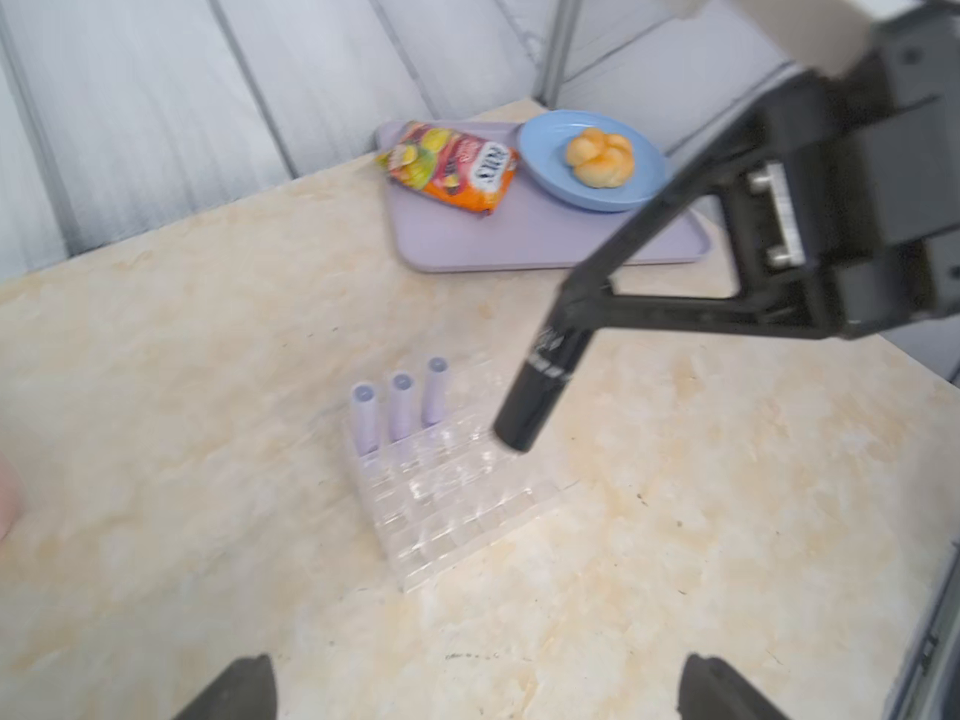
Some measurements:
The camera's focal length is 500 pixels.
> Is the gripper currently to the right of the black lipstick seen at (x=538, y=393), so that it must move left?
nope
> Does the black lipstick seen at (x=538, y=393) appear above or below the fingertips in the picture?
above
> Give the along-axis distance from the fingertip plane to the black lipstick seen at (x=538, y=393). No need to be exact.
10 centimetres
